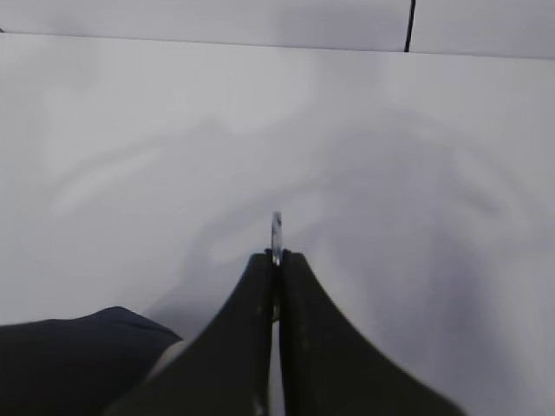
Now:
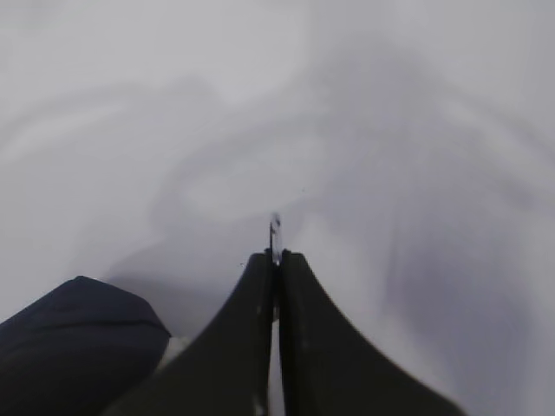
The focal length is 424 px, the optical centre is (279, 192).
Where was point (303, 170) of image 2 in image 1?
[307, 229]
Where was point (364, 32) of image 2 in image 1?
[359, 115]
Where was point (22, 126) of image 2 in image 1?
[66, 184]
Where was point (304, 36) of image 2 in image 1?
[309, 117]
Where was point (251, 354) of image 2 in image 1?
on the gripper
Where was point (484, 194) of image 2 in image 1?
[458, 254]
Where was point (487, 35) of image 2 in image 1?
[461, 122]
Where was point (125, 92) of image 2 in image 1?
[157, 158]
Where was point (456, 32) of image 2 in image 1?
[435, 118]
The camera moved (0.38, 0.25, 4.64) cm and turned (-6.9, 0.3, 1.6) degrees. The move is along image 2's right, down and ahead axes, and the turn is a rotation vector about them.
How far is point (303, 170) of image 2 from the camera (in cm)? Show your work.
Same point in image 1: (307, 229)
Lens distortion: small
With the camera's turn undone = (307, 229) rotated by (6.9, -0.3, -1.6) degrees = (305, 177)
Disparity in y = 177 - 170 = 7 px, too small to triangulate
Estimated depth ≈ 25.4 cm
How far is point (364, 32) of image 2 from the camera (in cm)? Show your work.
Same point in image 1: (359, 115)
Lens distortion: small
With the camera's turn undone = (359, 115) rotated by (6.9, -0.3, -1.6) degrees = (356, 59)
Disparity in y = 59 - 32 = 27 px
Pixels from centre = 59 - 192 = -133 px
Depth = (focal length · move down - pixels from centre · move ahead) / disparity = (424 · 0.25 - (-133) · 4.64) / 27 = (106 - (-617.12)) / 27 = 723.12 / 27 = 26.8 cm
